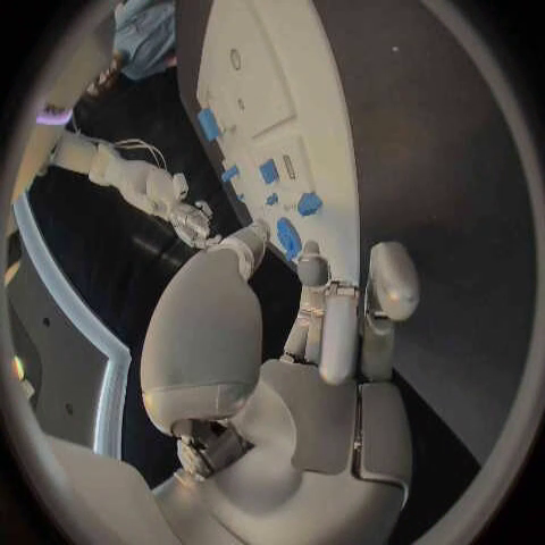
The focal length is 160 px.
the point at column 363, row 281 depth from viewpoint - 17.0 cm.
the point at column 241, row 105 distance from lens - 15.4 cm.
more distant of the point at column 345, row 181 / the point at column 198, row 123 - The point at column 198, row 123.
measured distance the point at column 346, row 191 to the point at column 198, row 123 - 61.5 cm.
